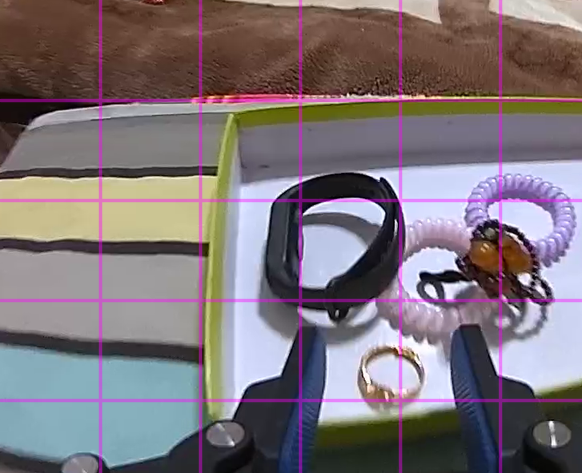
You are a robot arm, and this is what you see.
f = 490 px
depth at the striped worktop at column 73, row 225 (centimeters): 22.6
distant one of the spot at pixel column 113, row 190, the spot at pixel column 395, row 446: spot at pixel column 113, row 190
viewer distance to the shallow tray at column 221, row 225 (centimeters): 18.5
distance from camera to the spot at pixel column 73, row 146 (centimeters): 27.0
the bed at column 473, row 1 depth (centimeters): 56.6
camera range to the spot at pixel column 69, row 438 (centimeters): 15.4
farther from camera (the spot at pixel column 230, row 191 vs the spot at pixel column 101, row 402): spot at pixel column 230, row 191
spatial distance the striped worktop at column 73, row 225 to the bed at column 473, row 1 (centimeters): 57.2
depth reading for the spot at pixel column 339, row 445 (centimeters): 14.4
